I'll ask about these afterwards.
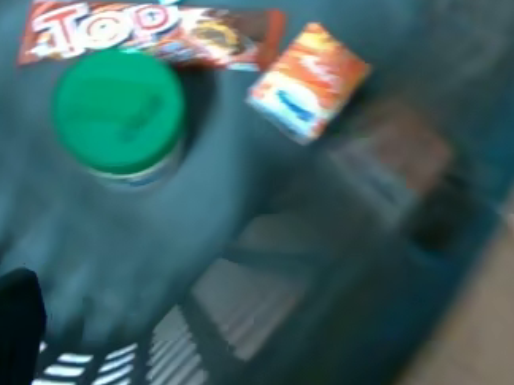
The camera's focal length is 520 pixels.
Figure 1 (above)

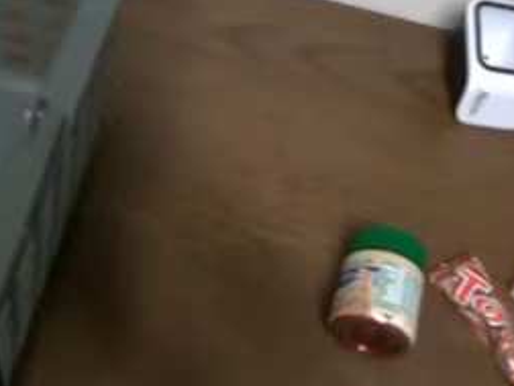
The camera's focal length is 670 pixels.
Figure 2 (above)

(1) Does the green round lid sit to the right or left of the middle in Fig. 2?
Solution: Right
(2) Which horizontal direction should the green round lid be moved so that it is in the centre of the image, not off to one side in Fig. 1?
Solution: Right
